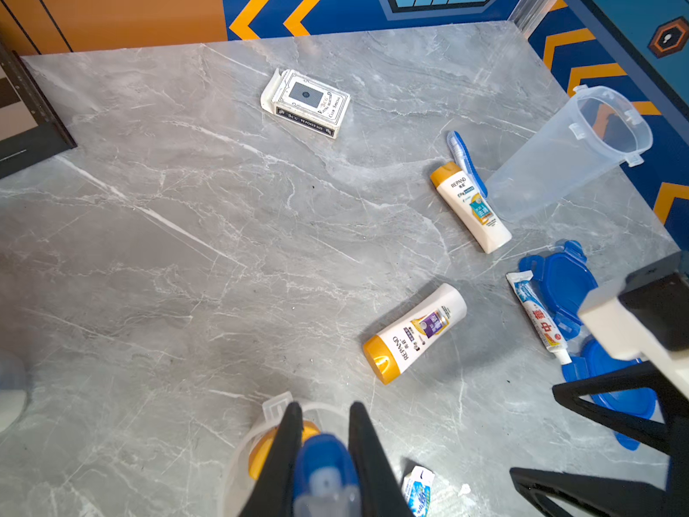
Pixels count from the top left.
### What's the z-distance of the point at (339,137) from the camera? Tell me briefly.
15.3 inches.

### Give the depth of the point at (323,22) relative to the camera. Tell me briefly.
Approximately 18.2 inches.

### I want to know how far the point at (339,137) is from the point at (46,188). Tell me briefly.
Looks like 13.1 inches.

### Estimate depth: the point at (165,456). Tell me briefly.
9.3 inches.

### How do the point at (122,46) and the point at (52,17) compare, which is closer to the camera? Answer in a sentence.
That would be the point at (52,17).

### How far is the point at (46,188) from where the picture was taken? Tell me briefly.
About 11.1 inches.

### What depth would a depth sensor at the camera report for the point at (528,474)? Tell me briefly.
Around 7.5 inches.

